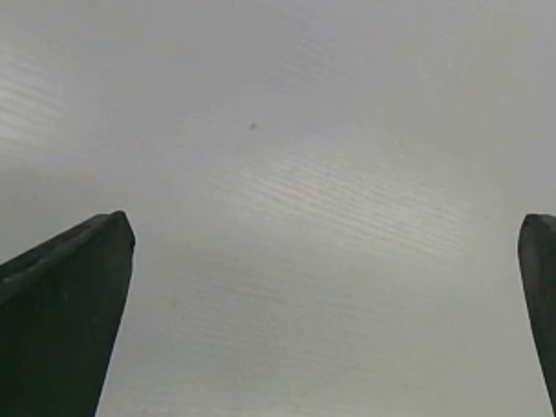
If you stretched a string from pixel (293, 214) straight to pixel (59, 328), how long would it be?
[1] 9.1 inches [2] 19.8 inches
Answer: [1] 9.1 inches
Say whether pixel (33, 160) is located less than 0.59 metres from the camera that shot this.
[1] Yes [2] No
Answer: [1] Yes
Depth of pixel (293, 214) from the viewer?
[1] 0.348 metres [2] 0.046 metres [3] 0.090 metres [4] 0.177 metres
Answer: [1] 0.348 metres
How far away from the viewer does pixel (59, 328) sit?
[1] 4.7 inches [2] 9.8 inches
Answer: [1] 4.7 inches
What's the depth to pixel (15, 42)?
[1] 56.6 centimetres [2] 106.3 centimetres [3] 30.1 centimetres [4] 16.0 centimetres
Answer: [3] 30.1 centimetres
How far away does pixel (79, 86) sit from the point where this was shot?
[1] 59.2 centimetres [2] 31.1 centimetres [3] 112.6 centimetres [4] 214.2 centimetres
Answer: [2] 31.1 centimetres
